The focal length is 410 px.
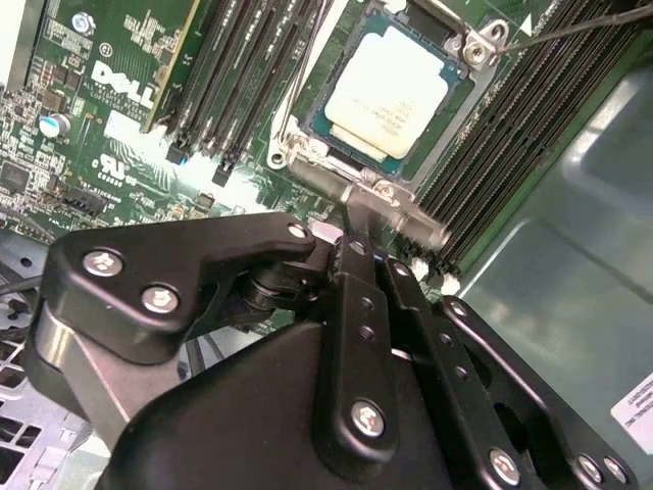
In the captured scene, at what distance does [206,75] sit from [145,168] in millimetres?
54

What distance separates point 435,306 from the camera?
124 mm

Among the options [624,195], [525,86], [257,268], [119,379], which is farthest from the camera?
[525,86]

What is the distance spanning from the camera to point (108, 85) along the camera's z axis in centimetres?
17.2

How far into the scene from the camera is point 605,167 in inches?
6.93

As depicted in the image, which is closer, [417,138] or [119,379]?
[119,379]

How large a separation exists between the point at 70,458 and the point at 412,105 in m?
0.20

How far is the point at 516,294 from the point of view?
18.7 centimetres

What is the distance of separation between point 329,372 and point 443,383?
2.5cm

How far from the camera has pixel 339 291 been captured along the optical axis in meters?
0.09

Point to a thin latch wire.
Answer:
[572,30]

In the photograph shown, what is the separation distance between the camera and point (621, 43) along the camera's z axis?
0.17 m

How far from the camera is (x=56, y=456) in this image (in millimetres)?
186

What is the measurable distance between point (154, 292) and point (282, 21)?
137 millimetres

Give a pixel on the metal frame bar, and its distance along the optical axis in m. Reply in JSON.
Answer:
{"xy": [347, 180], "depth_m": 0.190}

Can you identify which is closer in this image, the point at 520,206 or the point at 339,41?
the point at 339,41

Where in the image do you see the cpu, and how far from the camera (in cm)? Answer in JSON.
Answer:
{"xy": [393, 92], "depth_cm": 17.3}

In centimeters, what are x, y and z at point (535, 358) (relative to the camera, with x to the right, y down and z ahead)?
(8.5, 4.7, 16.3)

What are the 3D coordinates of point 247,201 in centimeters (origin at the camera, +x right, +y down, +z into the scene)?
(-3.8, -2.0, 19.9)

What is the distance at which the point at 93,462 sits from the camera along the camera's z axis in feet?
0.51
